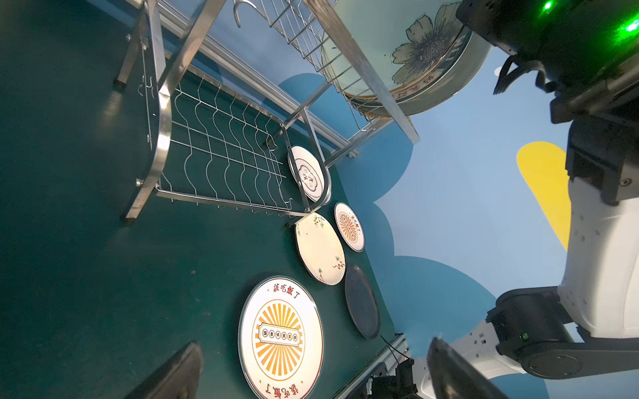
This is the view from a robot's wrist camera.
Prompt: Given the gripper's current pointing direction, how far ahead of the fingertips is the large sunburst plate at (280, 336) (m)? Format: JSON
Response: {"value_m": 0.195}

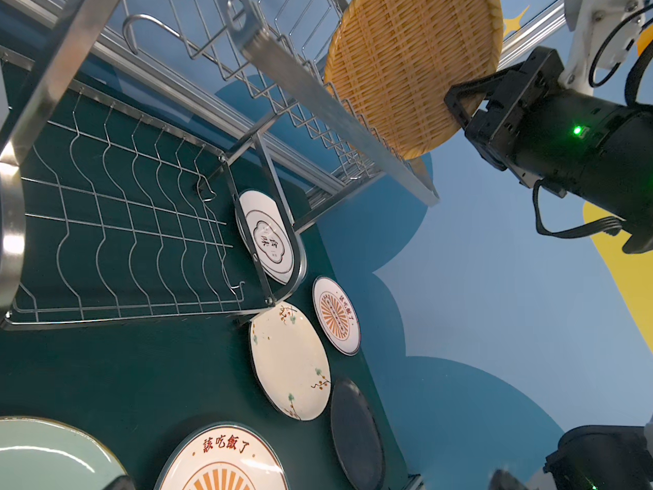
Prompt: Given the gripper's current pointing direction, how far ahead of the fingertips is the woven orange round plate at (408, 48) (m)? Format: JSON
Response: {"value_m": 0.336}

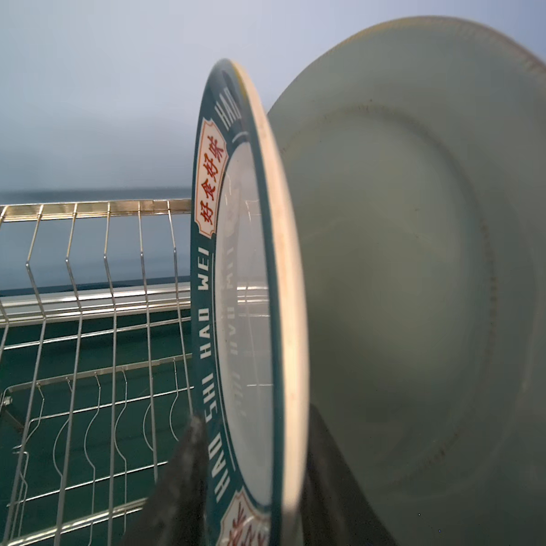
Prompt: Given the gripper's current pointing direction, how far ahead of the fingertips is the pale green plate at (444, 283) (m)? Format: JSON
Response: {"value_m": 0.022}

